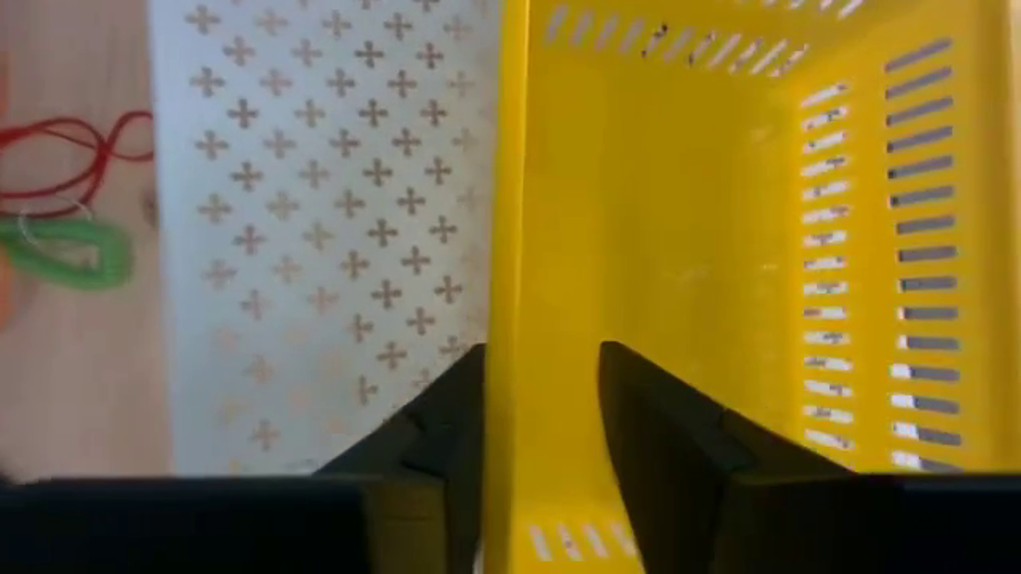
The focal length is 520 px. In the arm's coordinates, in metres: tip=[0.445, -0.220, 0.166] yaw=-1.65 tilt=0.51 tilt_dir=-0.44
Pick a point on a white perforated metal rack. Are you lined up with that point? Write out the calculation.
White perforated metal rack: pixel (319, 224)
Spot straight below the gripper: (523, 367)
Gap right in the picture ≈ -0.053 m
Gap up in the picture ≈ 0.037 m
Picture right, in the arm's axes = (cos(yaw), sin(yaw)) = (cos(-1.65), sin(-1.65)) = (-0.079, -0.997)
Picture up, in the arm's axes = (-sin(yaw), cos(yaw)) = (0.997, -0.079)
Move = gap right × picture right + gap up × picture up = -0.053 × (-0.079, -0.997) + 0.037 × (0.997, -0.079) = (0.041, 0.050) m
New position = tip + move = (0.445, -0.220) + (0.041, 0.050) = (0.486, -0.170) m
Length of the move = √(0.041² + 0.050²) = 0.065 m
Lined up (within 0.02 m)? 0.065 ≥ 0.02, so no
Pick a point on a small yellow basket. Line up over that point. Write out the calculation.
Small yellow basket: pixel (701, 239)
Spot straight below the gripper: (523, 367)
Gap right in the picture ≈ 0.072 m
Gap up in the picture ≈ 0.044 m
Picture right, in the arm's axes = (cos(yaw), sin(yaw)) = (cos(-1.65), sin(-1.65)) = (-0.079, -0.997)
Picture up, in the arm's axes = (-sin(yaw), cos(yaw)) = (0.997, -0.079)
Move = gap right × picture right + gap up × picture up = 0.072 × (-0.079, -0.997) + 0.044 × (0.997, -0.079) = (0.038, -0.075) m
New position = tip + move = (0.445, -0.220) + (0.038, -0.075) = (0.483, -0.295) m
Length of the move = √(0.038² + (-0.075)²) = 0.084 m
Lined up before moving (within 0.02 m)? 0.084 ≥ 0.02, so no
